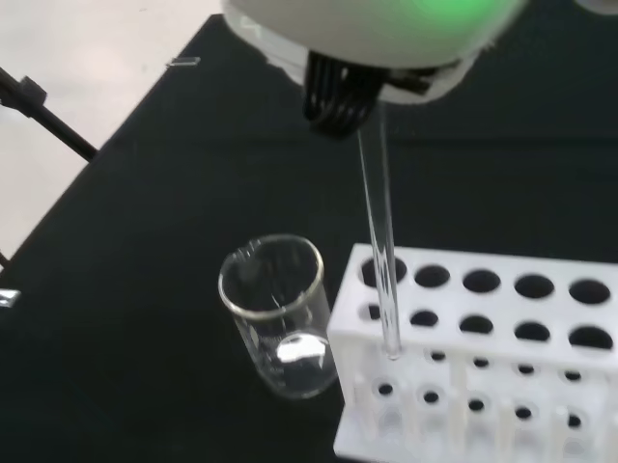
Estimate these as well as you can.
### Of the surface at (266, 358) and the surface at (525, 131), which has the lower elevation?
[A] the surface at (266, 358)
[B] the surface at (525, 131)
B

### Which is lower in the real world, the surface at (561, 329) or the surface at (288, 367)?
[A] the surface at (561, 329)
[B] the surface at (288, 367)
B

